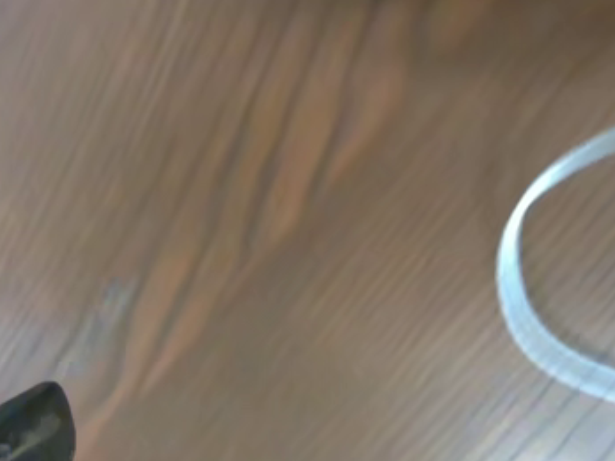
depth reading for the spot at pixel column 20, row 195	33.3 cm
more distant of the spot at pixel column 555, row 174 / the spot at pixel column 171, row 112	The spot at pixel column 171, row 112
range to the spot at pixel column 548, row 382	21.3 cm
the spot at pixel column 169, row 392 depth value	29.9 cm
